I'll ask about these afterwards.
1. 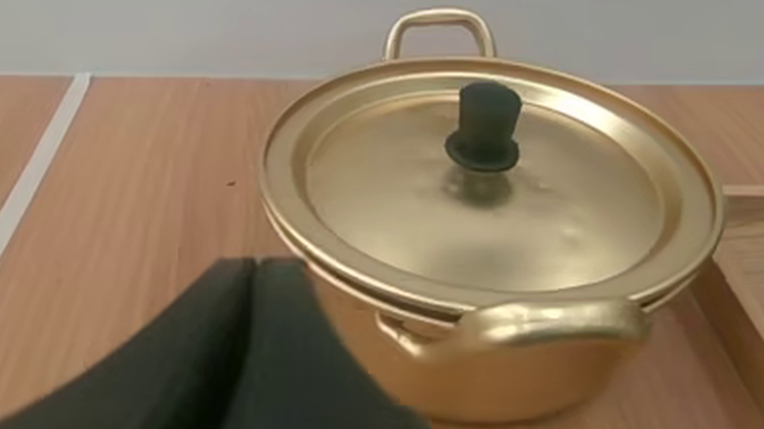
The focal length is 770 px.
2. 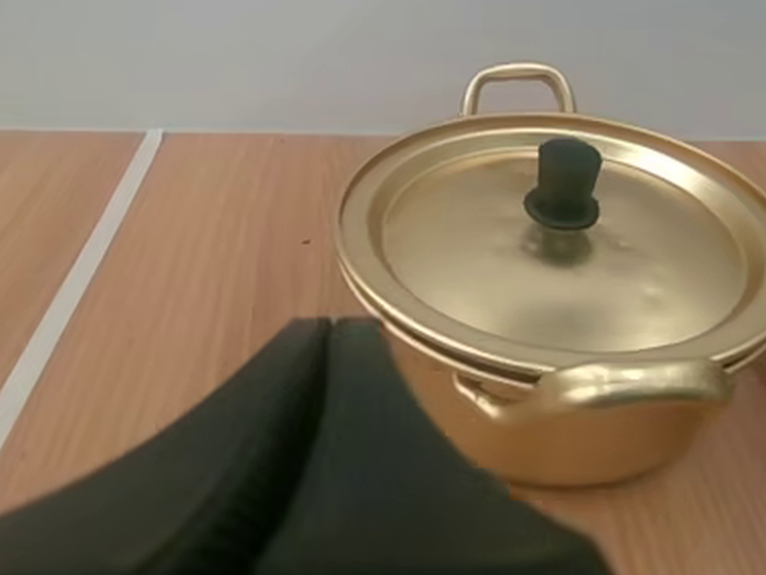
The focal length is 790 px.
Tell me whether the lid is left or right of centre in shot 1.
right
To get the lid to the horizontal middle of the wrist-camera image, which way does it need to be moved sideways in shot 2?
left
